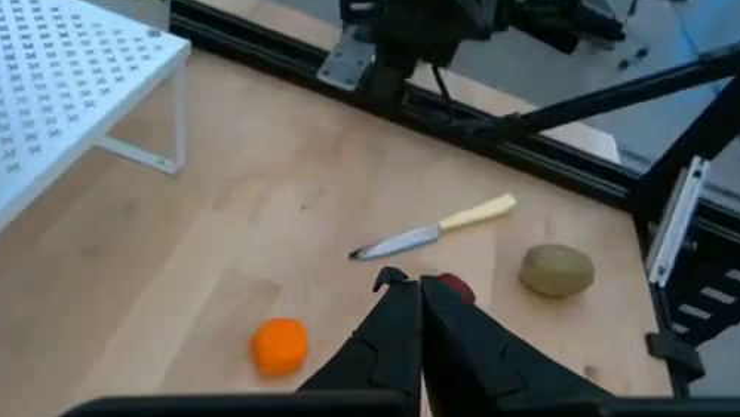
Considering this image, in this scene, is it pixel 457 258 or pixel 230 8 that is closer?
pixel 457 258

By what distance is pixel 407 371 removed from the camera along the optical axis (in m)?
0.064

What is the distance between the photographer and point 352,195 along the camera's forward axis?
1.636ft

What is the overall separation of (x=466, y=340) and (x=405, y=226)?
1.369 ft

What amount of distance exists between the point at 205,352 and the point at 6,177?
173 mm

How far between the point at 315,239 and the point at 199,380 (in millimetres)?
160

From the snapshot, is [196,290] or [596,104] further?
[596,104]

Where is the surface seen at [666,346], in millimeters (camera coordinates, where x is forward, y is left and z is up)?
(469, -292, -136)

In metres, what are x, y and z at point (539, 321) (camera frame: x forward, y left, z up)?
(0.455, -0.160, -0.107)

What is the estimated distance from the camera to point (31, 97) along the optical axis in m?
0.281

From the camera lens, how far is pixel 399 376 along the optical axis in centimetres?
6.2

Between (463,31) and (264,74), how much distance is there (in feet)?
1.120

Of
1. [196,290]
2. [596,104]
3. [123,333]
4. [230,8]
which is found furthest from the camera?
[230,8]

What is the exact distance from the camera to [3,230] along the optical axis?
1.199 ft

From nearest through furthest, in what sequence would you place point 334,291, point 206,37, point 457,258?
1. point 334,291
2. point 457,258
3. point 206,37

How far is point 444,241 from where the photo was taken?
490mm

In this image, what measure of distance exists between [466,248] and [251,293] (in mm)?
222

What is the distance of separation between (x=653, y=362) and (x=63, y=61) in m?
0.552

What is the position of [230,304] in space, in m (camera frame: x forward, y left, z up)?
(0.377, 0.110, -0.076)

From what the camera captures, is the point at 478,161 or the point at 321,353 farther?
the point at 478,161

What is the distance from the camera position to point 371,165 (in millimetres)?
538

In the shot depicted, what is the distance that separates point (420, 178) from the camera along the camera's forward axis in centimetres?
54.6

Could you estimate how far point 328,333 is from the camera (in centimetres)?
38.5
